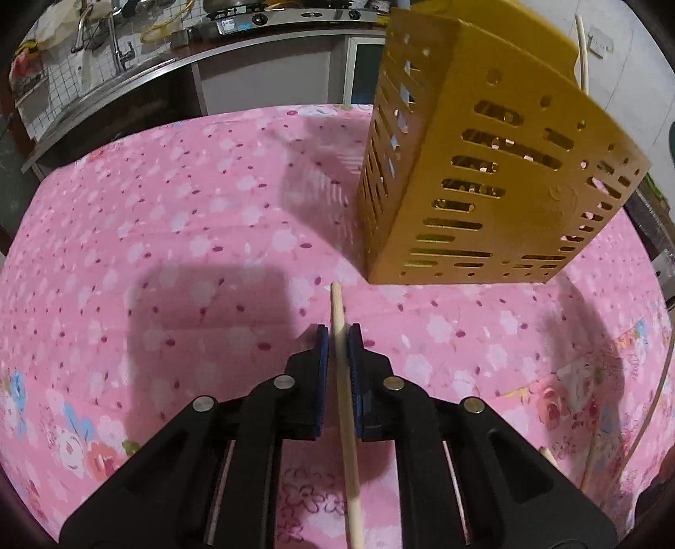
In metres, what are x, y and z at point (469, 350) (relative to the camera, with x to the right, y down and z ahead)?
(0.073, 0.045, 0.126)

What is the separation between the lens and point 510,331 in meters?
0.133

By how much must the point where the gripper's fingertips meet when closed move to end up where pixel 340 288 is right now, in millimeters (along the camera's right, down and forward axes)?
(2, -25, 6)

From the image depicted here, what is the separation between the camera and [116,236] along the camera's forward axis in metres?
0.143

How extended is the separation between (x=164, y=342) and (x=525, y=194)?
0.605 ft

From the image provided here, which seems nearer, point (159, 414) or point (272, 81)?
point (159, 414)

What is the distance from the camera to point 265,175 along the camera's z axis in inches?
7.04

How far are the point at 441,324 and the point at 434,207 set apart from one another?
2.75 inches

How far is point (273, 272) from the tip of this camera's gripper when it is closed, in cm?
4.9

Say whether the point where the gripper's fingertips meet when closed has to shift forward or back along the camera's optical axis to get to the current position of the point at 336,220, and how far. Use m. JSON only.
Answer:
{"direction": "forward", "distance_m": 0.031}

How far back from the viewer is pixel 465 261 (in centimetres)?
12.6

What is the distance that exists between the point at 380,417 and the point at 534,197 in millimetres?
104

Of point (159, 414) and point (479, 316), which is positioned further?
point (479, 316)

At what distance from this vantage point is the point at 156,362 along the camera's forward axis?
10.7cm

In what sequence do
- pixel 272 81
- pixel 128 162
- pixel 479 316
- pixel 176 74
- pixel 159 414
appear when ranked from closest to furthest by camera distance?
pixel 159 414 < pixel 479 316 < pixel 128 162 < pixel 176 74 < pixel 272 81

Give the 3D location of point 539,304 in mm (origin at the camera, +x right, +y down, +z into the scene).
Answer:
(144, 25, 144)

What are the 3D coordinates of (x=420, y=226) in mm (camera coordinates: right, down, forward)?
(34, -17, 103)

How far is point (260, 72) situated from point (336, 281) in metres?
0.931

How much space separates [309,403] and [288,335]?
5.4 cm

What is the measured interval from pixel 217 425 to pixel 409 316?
107 mm

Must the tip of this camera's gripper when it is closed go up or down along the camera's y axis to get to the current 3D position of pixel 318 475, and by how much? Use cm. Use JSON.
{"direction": "down", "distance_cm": 5.9}

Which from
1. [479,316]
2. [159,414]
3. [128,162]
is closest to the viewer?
[159,414]

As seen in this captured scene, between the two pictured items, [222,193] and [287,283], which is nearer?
[287,283]

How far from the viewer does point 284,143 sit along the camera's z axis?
20.0 cm

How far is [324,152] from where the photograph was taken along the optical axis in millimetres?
197

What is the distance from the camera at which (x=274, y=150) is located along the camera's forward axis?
0.195 metres

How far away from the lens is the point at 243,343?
4.68 inches
